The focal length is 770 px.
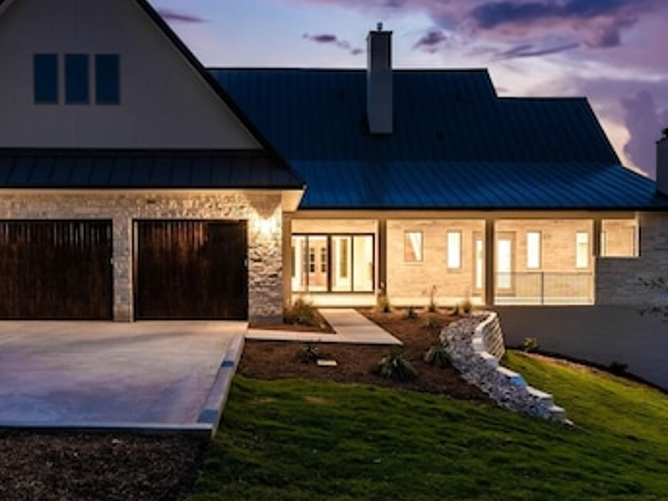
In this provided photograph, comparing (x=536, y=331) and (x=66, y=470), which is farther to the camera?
(x=536, y=331)

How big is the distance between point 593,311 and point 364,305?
670 centimetres

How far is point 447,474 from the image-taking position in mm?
7891

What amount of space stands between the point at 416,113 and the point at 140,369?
20.4 metres

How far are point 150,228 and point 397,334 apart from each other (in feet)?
20.1

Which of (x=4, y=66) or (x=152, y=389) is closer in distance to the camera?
(x=152, y=389)

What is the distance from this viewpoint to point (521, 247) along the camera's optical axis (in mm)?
26758

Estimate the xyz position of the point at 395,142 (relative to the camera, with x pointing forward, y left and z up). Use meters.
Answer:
(28.12, -2.18, 3.88)

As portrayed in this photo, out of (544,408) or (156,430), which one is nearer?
(156,430)

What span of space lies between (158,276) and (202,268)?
1043mm

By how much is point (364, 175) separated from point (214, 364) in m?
15.1

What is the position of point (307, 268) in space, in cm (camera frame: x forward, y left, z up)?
(2535, 88, -61)

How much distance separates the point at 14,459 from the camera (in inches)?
263

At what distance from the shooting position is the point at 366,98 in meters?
29.5

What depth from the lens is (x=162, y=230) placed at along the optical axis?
1753cm

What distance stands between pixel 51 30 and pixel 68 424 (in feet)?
39.8

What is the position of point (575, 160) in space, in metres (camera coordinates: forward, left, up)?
(28.31, -8.62, 3.22)

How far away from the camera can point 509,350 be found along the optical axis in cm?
2161

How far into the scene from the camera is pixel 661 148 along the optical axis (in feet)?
81.5

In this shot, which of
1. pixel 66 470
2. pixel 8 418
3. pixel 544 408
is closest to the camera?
pixel 66 470

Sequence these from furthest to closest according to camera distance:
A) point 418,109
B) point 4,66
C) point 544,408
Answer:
point 418,109
point 4,66
point 544,408

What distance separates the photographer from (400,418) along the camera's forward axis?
32.2 feet

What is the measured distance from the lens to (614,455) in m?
10.9
